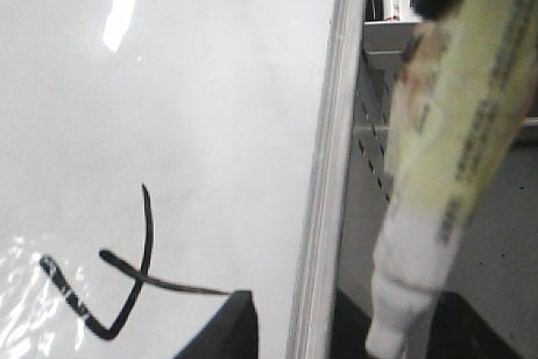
<question>How far must I translate sideways so my jaws align with the marker located at (391, 0)?
(1) 0.049 metres left
(2) 0.049 metres right</question>
<answer>2</answer>
<question>Q: Based on the wrist camera image, which vertical direction must the end effector shift to point directly at the marker located at (391, 0)?
(1) up
(2) down</question>
<answer>1</answer>
<question>Need depth of the marker located at (391, 0) from the camera.
(1) 0.110 metres
(2) 0.517 metres
(3) 0.238 metres
(4) 1.122 metres</question>
<answer>2</answer>
